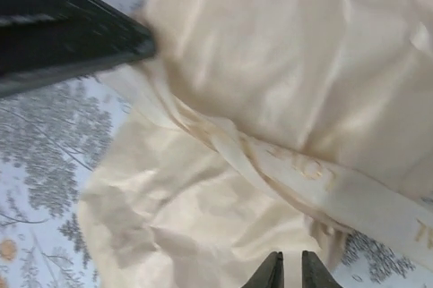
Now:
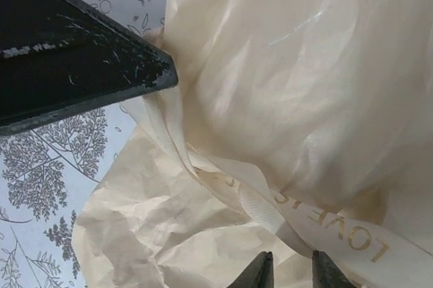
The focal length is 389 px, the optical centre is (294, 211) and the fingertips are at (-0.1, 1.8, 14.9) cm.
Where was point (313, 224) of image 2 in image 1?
[285, 169]
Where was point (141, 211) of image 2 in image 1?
[134, 184]
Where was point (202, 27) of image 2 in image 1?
[177, 17]
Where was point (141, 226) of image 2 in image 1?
[135, 198]
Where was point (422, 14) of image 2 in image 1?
out of view
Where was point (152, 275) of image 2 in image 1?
[145, 237]
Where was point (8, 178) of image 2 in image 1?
[29, 183]
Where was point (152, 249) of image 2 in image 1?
[145, 217]
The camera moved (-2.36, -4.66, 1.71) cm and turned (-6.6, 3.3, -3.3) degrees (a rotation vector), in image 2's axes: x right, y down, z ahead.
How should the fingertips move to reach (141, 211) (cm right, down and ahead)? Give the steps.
Same point in image 1: (134, 184)
Lens distortion: small
Corrected for the turn = (134, 184) rotated by (6.6, -3.3, 3.3) degrees = (107, 127)
Parallax in y = 127 - 211 = -84 px
Pixels from centre = 127 - 211 = -84 px
Depth = (focal length · move down - pixels from centre · move ahead) / parallax = (389 · (-4.66) - (-84) · 1.71) / (-84) = (-1812.74 - (-143.64)) / (-84) = -1669.1 / (-84) = 19.9 cm
Right of the camera = (x - centre x) · depth / focal length = (141 - 294) · 19.9 / 389 = -7.8 cm
Down from the camera = (y - centre y) · depth / focal length = (211 - 211) · 19.9 / 389 = 0.0 cm
Offset = (right, down, depth) - fingertips = (-7.8, 0.0, 19.9) - (-0.1, 1.8, 14.9) = (-7.7, -1.8, 5.0) cm
Would closing now pinch that exact spot? no
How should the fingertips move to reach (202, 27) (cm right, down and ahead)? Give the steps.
Same point in image 1: (177, 17)
Lens distortion: small
Corrected for the turn = (177, 17) rotated by (6.6, -3.3, 3.3) degrees = (157, -55)
Parallax in y = -55 - 27 = -82 px
Pixels from centre = -55 - 211 = -266 px
Depth = (focal length · move down - pixels from centre · move ahead) / parallax = (389 · (-4.66) - (-266) · 1.71) / (-82) = (-1812.74 - (-454.86)) / (-82) = -1357.88 / (-82) = 16.6 cm
Right of the camera ≈ -4.0 cm
Down from the camera ≈ -8.0 cm
Offset = (right, down, depth) - fingertips = (-4.0, -8.0, 16.6) - (-0.1, 1.8, 14.9) = (-3.9, -9.8, 1.7) cm
Would closing now pinch that exact spot? no
